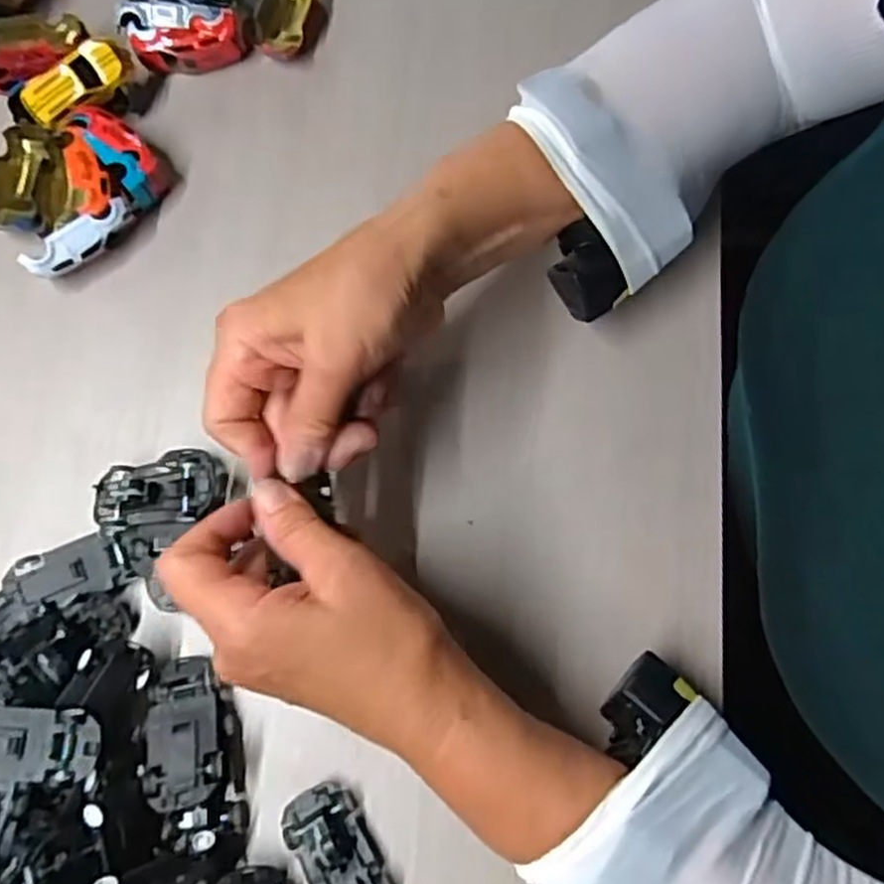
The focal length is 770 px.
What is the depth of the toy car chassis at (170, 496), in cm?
38.6
